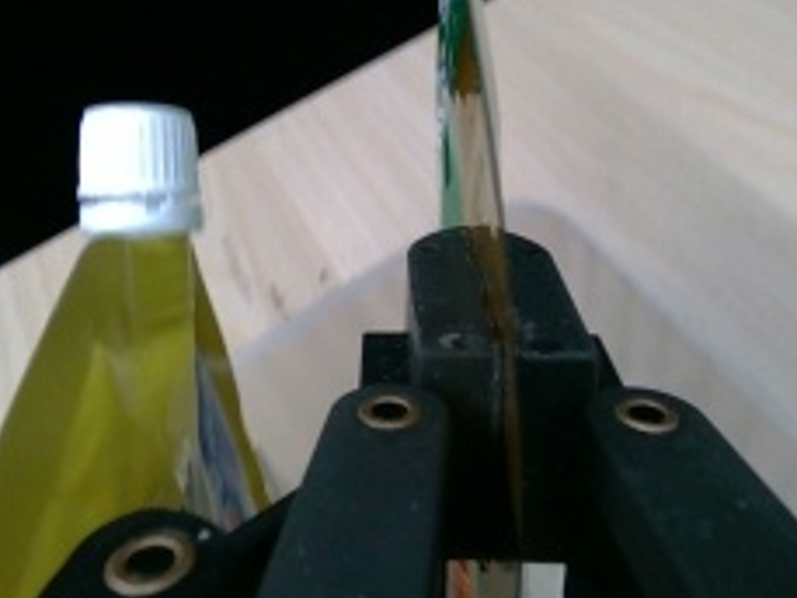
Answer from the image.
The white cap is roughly 1.9 centimeters across.
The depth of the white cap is 12.2 centimeters.
